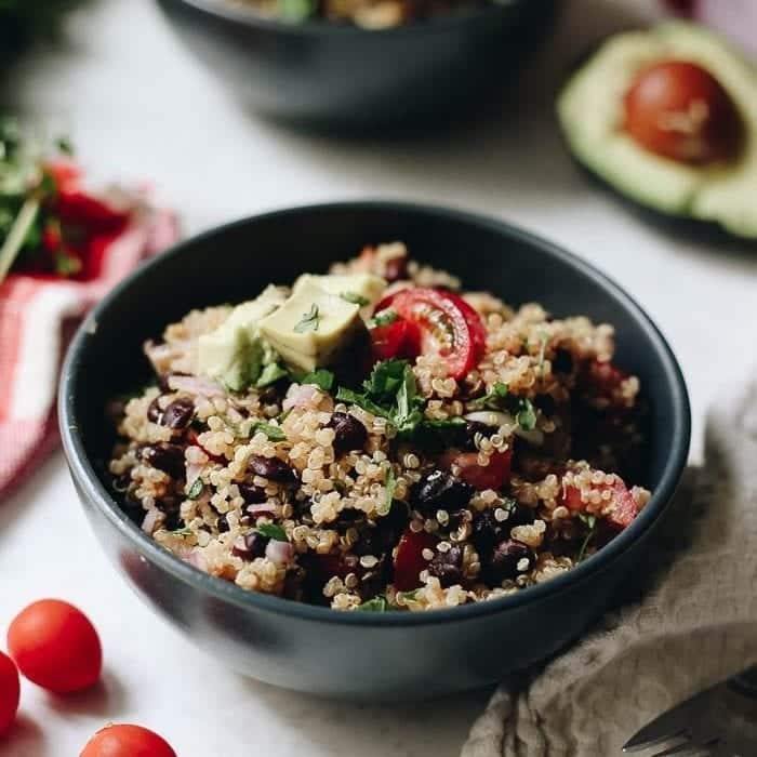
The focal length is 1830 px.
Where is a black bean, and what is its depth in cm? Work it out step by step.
Location: (441, 493)
Edges: (413, 493), (473, 492)
Size in the image = √((473 - 413)² + (493 - 492)²) = 60 px
Actual size ≈ 1.4 cm
Depth = focal length · actual size / size in the image = 1830 · 1.4 / 60 = 42.7 cm
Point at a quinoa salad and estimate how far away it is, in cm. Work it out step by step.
Location: (381, 441)
Edges: (117, 441), (640, 441)
Size in the image = 640 - 117 = 523 px
Actual size ≈ 13.2 cm
Depth = focal length · actual size / size in the image = 1830 · 13.2 / 523 = 46.2 cm
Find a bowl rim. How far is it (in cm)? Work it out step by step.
Location: (374, 619)
Edges: (63, 441), (690, 428)
Size in the image = √((690 - 63)² + (441 - 428)²) = 627 px
Actual size ≈ 15.2 cm
Depth = focal length · actual size / size in the image = 1830 · 15.2 / 627 = 44.4 cm
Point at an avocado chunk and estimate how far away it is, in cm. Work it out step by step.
Location: (311, 327)
Edges: (267, 340), (359, 311)
Size in the image = √((359 - 267)² + (340 - 311)²) = 96 px
Actual size ≈ 2.5 cm
Depth = focal length · actual size / size in the image = 1830 · 2.5 / 96 = 47.7 cm
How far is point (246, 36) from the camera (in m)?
0.624
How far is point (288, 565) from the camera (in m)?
0.436
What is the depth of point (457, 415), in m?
0.458
